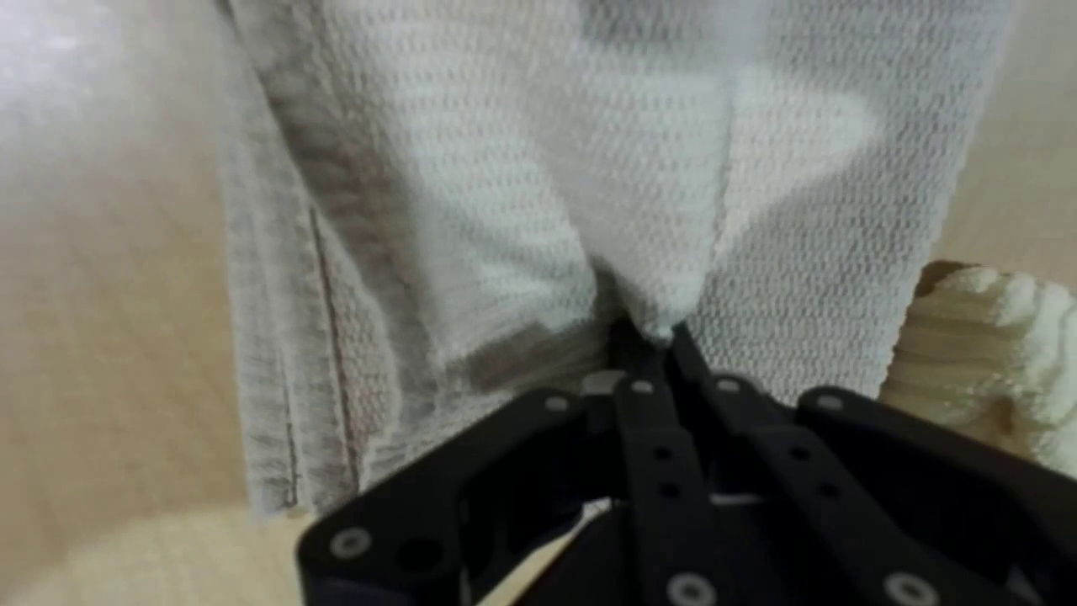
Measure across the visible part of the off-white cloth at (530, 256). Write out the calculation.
Actual size ≈ 17.5 cm
Opposite edges: (229, 256), (926, 256)
Size in pixels = 926 - 229 = 697 px
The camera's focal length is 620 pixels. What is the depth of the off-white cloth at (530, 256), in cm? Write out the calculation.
Depth = focal length × actual size / size in pixels = 620 × 17.5 / 697 = 15.6 cm
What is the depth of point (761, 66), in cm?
14.3
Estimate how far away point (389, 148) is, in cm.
13.8
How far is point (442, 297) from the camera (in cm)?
15.6
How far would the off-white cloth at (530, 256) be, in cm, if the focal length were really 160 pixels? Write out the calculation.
Depth = focal length × actual size / size in pixels = 160 × 17.5 / 697 = 4.0 cm
